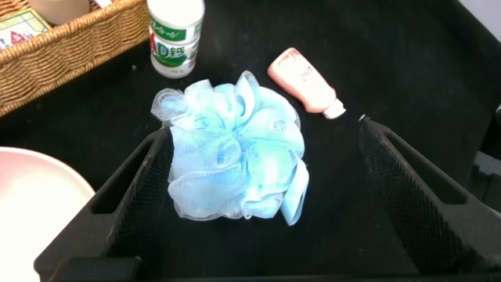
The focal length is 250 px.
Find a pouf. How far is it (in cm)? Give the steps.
Position in the image: (234, 157)
Endpoints: (219, 85), (246, 218)
Span in the image = √((246 − 219)² + (218 − 85)²) = 136 px
True span ≈ 11.7 cm
Depth = focal length × true span ÷ span in the image = 250 × 11.7 ÷ 136 = 21.5 cm
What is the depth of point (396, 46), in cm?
46.2
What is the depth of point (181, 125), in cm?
21.1
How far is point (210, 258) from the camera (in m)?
0.25
